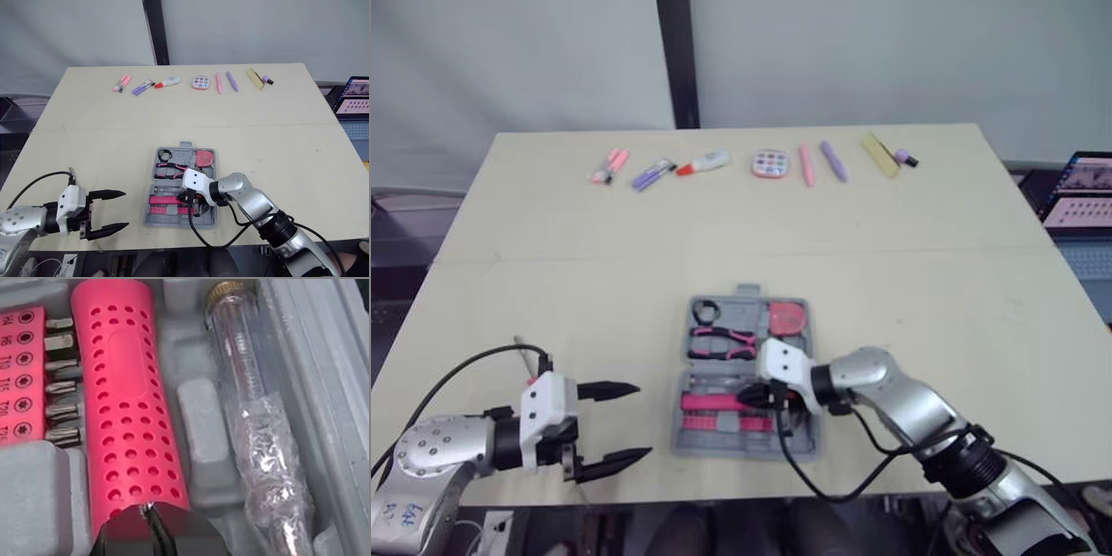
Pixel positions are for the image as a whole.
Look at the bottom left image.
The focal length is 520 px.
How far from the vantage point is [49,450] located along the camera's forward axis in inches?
4.75

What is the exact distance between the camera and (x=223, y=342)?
0.143 m

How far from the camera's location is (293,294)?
142 millimetres

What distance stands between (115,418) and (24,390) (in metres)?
0.028

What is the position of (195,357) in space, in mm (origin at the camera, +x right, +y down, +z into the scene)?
(2, -16, 145)

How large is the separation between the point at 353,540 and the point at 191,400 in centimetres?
5.1

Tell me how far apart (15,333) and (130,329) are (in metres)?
0.034

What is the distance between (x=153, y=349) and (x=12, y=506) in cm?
5.5

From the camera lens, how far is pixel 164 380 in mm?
142

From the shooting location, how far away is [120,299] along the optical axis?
0.474 feet

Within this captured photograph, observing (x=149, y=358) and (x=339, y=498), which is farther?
(x=149, y=358)

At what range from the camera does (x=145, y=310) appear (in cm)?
14.5

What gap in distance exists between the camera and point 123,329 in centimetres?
13.8

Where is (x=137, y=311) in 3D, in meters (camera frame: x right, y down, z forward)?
(-0.013, -0.028, 0.143)

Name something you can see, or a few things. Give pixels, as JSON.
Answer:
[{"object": "thin see-through screwdriver", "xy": [261, 438]}]

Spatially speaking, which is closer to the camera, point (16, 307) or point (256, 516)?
point (256, 516)

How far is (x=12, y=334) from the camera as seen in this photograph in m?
0.144

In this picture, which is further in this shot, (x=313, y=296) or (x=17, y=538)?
(x=313, y=296)
